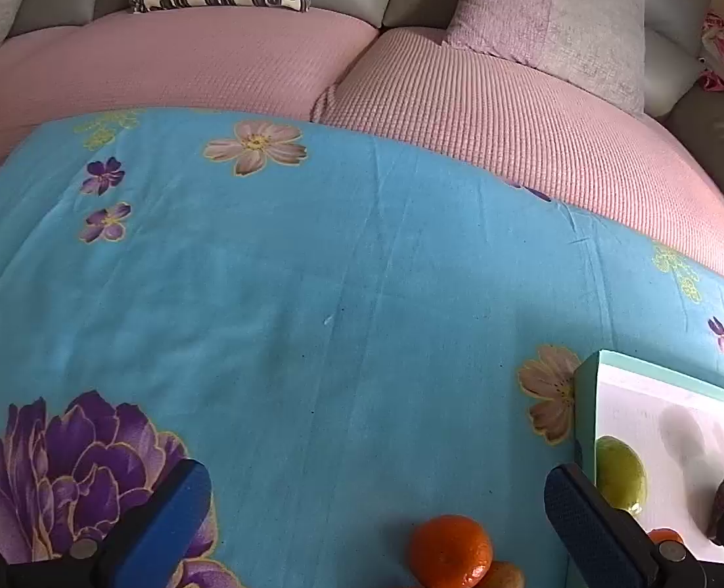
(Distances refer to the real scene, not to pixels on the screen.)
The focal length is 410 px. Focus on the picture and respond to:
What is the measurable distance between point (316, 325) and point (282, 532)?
0.117m

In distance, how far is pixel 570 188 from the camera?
400mm

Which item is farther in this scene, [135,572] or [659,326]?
[659,326]

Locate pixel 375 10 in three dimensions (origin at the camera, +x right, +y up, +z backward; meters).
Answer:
(0.023, 0.629, -0.730)

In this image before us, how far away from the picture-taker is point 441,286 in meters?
0.265

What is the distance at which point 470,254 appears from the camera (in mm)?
286

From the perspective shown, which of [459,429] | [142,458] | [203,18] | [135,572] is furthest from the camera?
[203,18]

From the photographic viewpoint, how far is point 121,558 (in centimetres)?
5.6

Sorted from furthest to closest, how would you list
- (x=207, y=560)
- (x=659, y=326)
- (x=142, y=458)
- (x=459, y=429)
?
1. (x=659, y=326)
2. (x=459, y=429)
3. (x=142, y=458)
4. (x=207, y=560)

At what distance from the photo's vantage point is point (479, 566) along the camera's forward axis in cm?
14.1

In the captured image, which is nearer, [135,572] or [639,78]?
[135,572]

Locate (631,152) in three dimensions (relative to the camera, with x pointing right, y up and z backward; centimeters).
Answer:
(38.3, 21.9, -46.4)

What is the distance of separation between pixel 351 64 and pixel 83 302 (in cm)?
57.2

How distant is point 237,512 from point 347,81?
20.61 inches

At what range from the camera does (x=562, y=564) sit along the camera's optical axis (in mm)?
164

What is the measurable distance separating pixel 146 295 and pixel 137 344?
0.035 meters

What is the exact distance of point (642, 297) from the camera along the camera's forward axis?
0.296 meters

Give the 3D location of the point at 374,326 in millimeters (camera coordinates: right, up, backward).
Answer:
(8, -19, -239)

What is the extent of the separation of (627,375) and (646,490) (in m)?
0.088

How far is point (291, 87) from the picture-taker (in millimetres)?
449

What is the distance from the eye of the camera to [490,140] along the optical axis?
410mm
